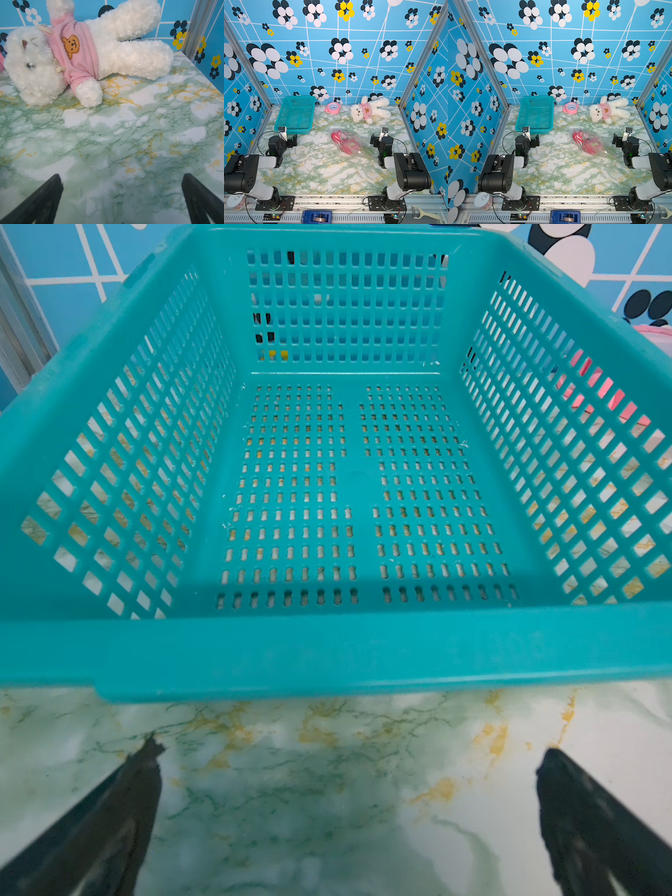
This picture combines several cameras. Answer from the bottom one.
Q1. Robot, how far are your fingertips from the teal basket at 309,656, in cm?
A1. 3.2 cm

